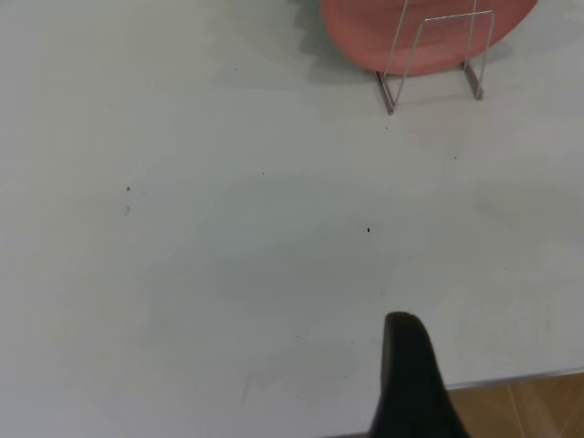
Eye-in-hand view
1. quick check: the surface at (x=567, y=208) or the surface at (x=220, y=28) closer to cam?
The surface at (x=567, y=208).
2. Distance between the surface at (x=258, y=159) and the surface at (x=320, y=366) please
Roughly 7.8 in.
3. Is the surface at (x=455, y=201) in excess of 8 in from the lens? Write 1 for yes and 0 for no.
1
